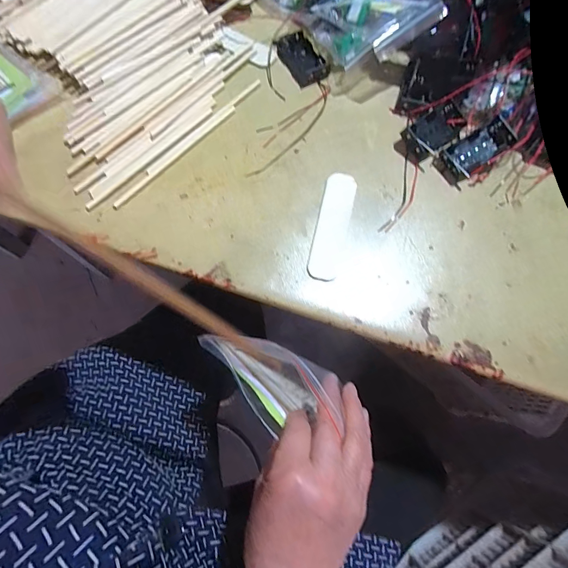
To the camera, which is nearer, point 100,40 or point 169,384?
point 100,40

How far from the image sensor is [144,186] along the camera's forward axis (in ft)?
1.060

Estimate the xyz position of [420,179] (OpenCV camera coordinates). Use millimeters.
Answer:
(129, -98, 337)

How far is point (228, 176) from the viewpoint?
0.332 m

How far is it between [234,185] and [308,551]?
286 mm

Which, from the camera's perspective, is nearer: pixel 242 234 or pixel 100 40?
pixel 242 234

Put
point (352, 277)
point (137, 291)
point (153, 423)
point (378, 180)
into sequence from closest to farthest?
point (352, 277) → point (378, 180) → point (153, 423) → point (137, 291)

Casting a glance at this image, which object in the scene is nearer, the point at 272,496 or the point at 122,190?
the point at 272,496

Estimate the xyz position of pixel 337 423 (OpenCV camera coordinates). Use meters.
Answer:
(0.040, 0.104, 0.268)

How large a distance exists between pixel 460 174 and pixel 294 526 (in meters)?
0.318

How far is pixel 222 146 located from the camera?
1.121ft

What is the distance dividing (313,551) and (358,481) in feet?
0.167

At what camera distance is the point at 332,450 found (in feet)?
0.820

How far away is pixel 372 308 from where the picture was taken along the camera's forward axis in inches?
11.61

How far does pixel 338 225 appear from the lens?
0.316 meters

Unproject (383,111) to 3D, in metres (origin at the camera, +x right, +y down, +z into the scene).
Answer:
(0.101, -0.174, 0.361)

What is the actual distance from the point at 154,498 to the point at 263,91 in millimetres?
412

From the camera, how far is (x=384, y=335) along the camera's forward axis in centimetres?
28.9

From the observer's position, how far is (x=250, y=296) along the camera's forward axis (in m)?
0.297

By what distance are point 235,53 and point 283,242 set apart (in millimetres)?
220

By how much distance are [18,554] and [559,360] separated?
36.6 cm

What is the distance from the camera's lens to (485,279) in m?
0.305

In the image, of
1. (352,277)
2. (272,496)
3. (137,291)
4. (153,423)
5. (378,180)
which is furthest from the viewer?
(137,291)
